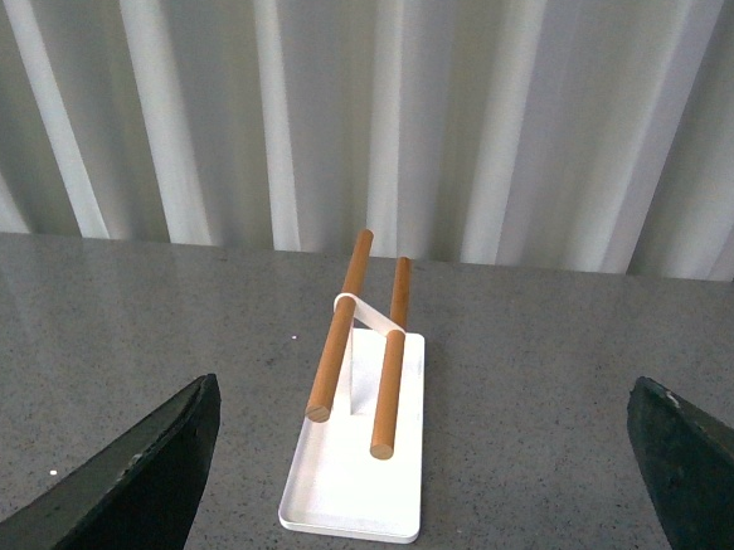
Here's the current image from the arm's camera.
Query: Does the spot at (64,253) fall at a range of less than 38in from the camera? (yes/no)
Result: Yes
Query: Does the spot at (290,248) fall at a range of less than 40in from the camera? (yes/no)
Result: Yes
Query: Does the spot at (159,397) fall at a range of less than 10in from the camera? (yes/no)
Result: No
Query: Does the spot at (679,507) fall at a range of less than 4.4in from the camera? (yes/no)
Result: Yes
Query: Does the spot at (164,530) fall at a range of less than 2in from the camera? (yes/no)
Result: No
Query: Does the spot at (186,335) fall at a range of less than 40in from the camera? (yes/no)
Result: Yes
